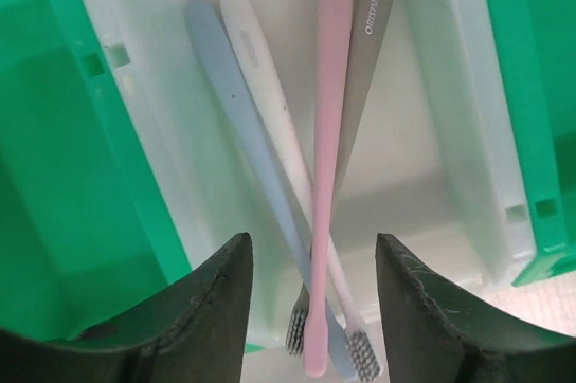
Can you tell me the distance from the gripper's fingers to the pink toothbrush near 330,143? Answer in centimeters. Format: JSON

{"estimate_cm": 5.6}

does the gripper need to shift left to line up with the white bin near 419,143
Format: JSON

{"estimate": false}

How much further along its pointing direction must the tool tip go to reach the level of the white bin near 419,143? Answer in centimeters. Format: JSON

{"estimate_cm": 7.7}

